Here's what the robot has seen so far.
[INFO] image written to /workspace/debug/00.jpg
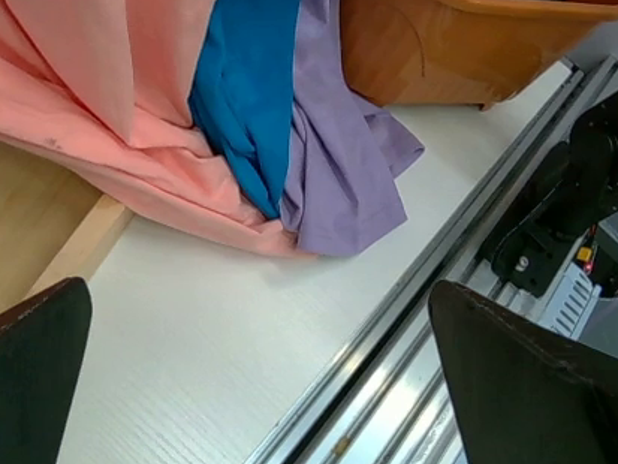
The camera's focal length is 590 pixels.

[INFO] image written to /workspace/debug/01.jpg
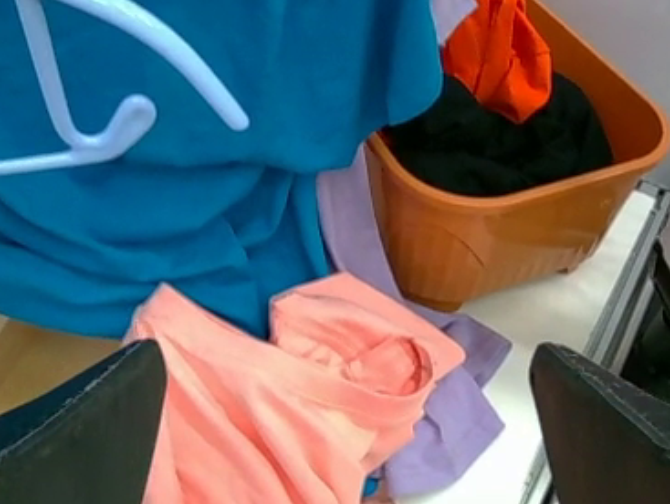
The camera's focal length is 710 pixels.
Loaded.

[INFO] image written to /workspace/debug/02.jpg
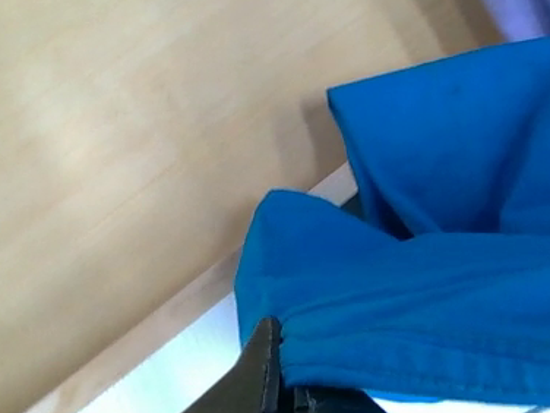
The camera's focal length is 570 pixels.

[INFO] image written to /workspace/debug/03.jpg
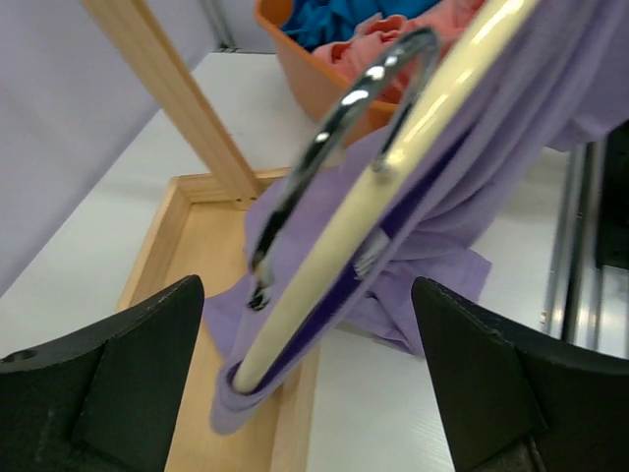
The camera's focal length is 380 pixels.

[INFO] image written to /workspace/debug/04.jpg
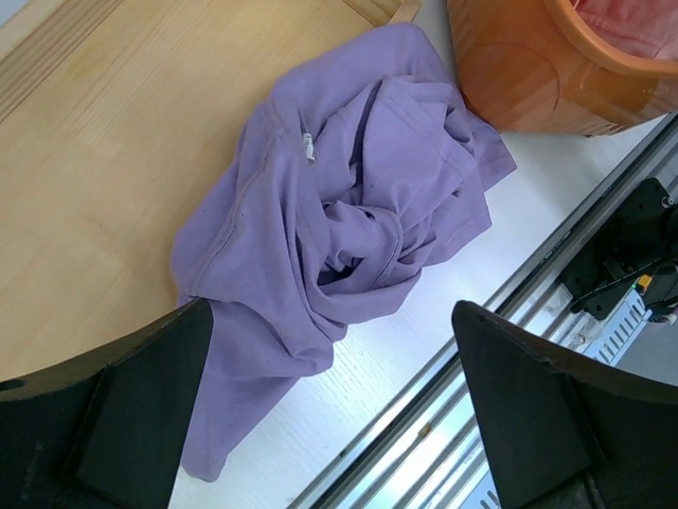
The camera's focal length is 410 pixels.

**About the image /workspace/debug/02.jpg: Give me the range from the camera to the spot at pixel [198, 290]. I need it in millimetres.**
~294 millimeters

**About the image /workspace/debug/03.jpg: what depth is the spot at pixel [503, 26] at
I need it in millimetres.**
~109 millimeters

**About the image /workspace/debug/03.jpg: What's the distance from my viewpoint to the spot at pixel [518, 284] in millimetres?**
~399 millimeters

